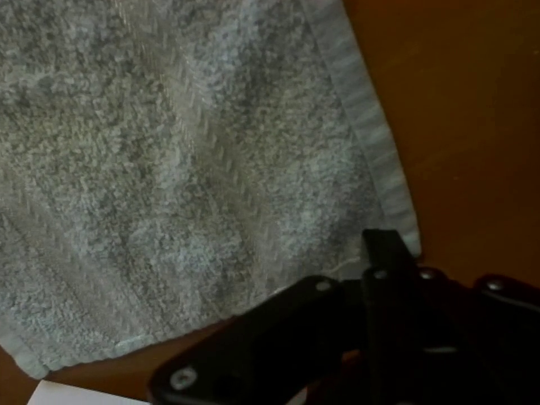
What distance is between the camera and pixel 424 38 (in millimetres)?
143

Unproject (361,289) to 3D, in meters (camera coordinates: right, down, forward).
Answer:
(0.028, 0.027, 0.126)

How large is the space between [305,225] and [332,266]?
0.024 m

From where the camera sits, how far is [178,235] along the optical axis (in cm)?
18.8

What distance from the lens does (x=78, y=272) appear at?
0.209 meters

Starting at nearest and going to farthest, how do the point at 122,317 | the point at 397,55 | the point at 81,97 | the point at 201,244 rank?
1. the point at 397,55
2. the point at 81,97
3. the point at 201,244
4. the point at 122,317

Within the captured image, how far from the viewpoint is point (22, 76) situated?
0.557 ft

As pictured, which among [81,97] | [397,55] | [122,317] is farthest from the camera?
[122,317]

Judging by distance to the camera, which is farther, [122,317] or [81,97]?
[122,317]

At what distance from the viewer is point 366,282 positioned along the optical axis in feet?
0.399

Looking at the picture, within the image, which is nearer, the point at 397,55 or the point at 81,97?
the point at 397,55

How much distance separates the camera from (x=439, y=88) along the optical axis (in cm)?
14.9

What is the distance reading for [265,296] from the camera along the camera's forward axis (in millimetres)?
195

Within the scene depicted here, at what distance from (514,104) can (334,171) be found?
72 mm

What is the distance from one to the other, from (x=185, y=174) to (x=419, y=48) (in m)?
0.103

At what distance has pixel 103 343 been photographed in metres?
0.220

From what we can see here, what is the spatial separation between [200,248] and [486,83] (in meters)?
0.135

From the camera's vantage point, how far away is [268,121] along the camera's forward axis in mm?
163

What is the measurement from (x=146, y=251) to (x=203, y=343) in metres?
0.105

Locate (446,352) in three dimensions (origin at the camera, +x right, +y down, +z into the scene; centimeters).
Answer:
(4.1, 3.5, 9.2)

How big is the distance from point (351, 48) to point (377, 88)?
1.8cm

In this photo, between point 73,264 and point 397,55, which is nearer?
point 397,55

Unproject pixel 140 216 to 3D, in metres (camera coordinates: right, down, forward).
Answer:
(-0.056, 0.006, 0.188)
